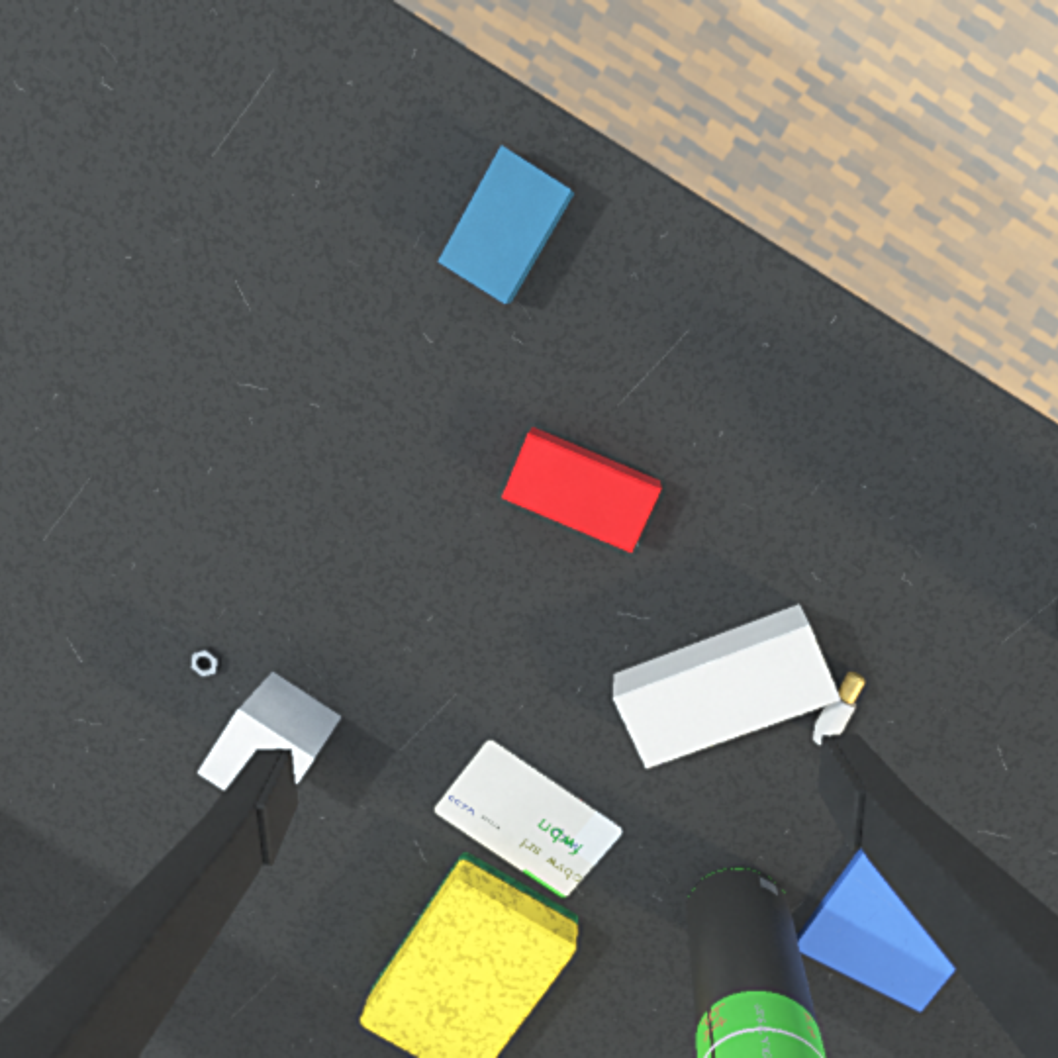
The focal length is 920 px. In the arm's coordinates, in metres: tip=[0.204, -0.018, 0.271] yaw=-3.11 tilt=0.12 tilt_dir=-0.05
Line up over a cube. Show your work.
Cube: pixel (271, 725)
Where the gripper would land: (611, 426)
Error right in the picture: about -0.161 m
Error up in the picture: about -0.137 m
Picture right, in the arm's axes = (cos(yaw), sin(yaw)) = (cos(-3.11), sin(-3.11)) = (-1.000, -0.032)
Picture up, in the arm's axes = (-sin(yaw), cos(yaw)) = (0.032, -1.000)
Move = error right * picture right + error up * picture up = -0.161 * (-1.000, -0.032) + (-0.137) * (0.032, -1.000) = (0.157, 0.142) m
Goal = tip + move = (0.204, -0.018) + (0.157, 0.142) = (0.361, 0.124) m
Length of the move = sqrt(0.157^2 + 0.142^2) = 0.212 m
Already lined up (within 0.02 m)? 0.212 >= 0.02, so no
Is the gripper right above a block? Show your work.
Block: pixel (582, 488)
Where the gripper would land: (611, 426)
Error right in the picture: about -0.013 m
Error up in the picture: about -0.025 m
Picture right, in the arm's axes = (cos(yaw), sin(yaw)) = (cos(-3.11), sin(-3.11)) = (-1.000, -0.032)
Picture up, in the arm's axes = (-sin(yaw), cos(yaw)) = (0.032, -1.000)
Move = error right * picture right + error up * picture up = -0.013 * (-1.000, -0.032) + (-0.025) * (0.032, -1.000) = (0.012, 0.025) m
Goal = tip + move = (0.204, -0.018) + (0.012, 0.025) = (0.216, 0.007) m
Length of the move = sqrt(0.012^2 + 0.025^2) = 0.028 m
Lined up (within 0.02 m)? 0.028 >= 0.02, so no
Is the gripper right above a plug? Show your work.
Plug: pixel (839, 710)
Where the gripper would land: (611, 426)
Error right in the picture: about 0.109 m
Error up in the picture: about -0.135 m
Picture right, in the arm's axes = (cos(yaw), sin(yaw)) = (cos(-3.11), sin(-3.11)) = (-1.000, -0.032)
Picture up, in the arm's axes = (-sin(yaw), cos(yaw)) = (0.032, -1.000)
Move = error right * picture right + error up * picture up = 0.109 * (-1.000, -0.032) + (-0.135) * (0.032, -1.000) = (-0.113, 0.132) m
Goal = tip + move = (0.204, -0.018) + (-0.113, 0.132) = (0.091, 0.114) m
Length of the move = sqrt((-0.113)^2 + 0.132^2) = 0.174 m
Lined up (within 0.02 m)? 0.174 >= 0.02, so no
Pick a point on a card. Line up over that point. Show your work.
Card: pixel (528, 819)
Where the gripper would land: (611, 426)
Error right in the picture: about -0.044 m
Error up in the picture: about -0.209 m
Picture right, in the arm's axes = (cos(yaw), sin(yaw)) = (cos(-3.11), sin(-3.11)) = (-1.000, -0.032)
Picture up, in the arm's axes = (-sin(yaw), cos(yaw)) = (0.032, -1.000)
Move = error right * picture right + error up * picture up = -0.044 * (-1.000, -0.032) + (-0.209) * (0.032, -1.000) = (0.037, 0.210) m
Goal = tip + move = (0.204, -0.018) + (0.037, 0.210) = (0.241, 0.192) m
Length of the move = sqrt(0.037^2 + 0.210^2) = 0.213 m
Already lined up (within 0.02 m)? 0.213 >= 0.02, so no
